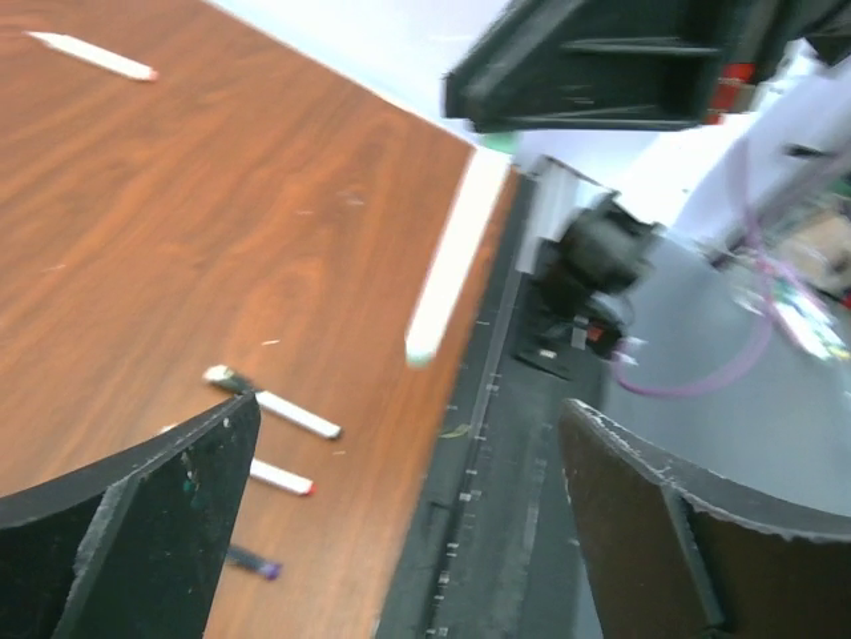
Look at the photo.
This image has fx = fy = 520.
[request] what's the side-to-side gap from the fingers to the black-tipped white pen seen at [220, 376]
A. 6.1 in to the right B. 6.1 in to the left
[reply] B.
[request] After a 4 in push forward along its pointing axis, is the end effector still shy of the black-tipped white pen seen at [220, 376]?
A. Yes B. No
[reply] A.
